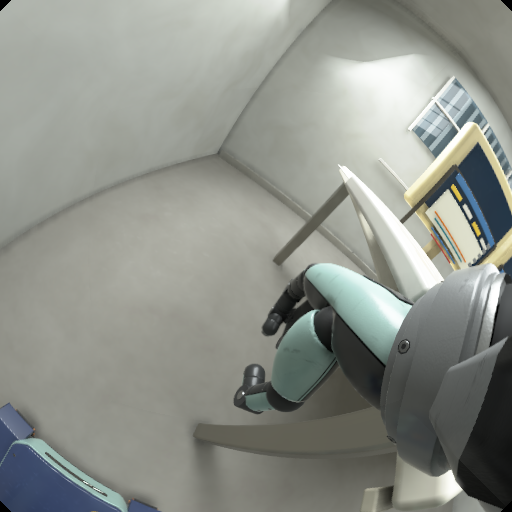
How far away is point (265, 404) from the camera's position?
9.7 centimetres

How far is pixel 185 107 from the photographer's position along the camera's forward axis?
106.9 cm

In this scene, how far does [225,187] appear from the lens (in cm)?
170.7

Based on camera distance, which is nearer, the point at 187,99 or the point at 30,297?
the point at 30,297

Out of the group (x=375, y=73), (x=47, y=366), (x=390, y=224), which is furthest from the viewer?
(x=375, y=73)

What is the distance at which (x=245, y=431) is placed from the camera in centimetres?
34.4

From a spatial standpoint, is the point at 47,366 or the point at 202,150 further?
the point at 202,150

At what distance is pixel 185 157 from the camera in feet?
5.226

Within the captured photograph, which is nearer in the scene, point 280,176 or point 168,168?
point 168,168

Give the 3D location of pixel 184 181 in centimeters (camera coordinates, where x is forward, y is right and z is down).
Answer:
(143.4, -52.2, -54.4)

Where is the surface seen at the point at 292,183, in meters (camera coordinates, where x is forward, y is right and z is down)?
(2.080, 0.374, -0.743)

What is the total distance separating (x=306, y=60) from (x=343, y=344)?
230.0 centimetres

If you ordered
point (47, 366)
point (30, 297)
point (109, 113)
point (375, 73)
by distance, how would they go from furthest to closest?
1. point (375, 73)
2. point (109, 113)
3. point (30, 297)
4. point (47, 366)

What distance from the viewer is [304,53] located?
1318 mm

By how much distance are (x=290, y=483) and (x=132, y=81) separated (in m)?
1.798

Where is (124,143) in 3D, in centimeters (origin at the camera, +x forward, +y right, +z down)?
(85.5, -68.4, -58.5)

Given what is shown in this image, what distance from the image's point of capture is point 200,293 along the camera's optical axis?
0.932 metres

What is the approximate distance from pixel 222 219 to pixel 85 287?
0.948m

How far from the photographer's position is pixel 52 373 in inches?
14.68

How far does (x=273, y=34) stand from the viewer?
995 mm

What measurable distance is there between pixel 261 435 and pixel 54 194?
3.712 feet

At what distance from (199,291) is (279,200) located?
5.001 ft

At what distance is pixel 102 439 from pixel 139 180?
134.9 centimetres
